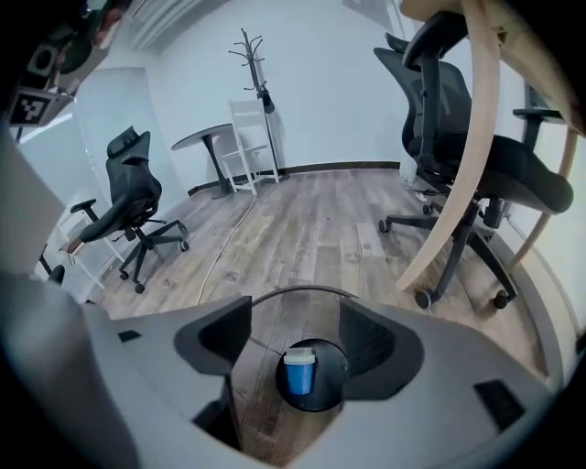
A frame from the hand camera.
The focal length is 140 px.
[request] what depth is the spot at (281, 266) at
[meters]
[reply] 0.60
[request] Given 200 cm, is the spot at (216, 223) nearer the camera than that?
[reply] Yes.
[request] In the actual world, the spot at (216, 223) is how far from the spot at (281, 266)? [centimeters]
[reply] 73
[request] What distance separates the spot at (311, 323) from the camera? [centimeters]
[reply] 40
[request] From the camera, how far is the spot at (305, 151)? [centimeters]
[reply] 154
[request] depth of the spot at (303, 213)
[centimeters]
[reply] 91
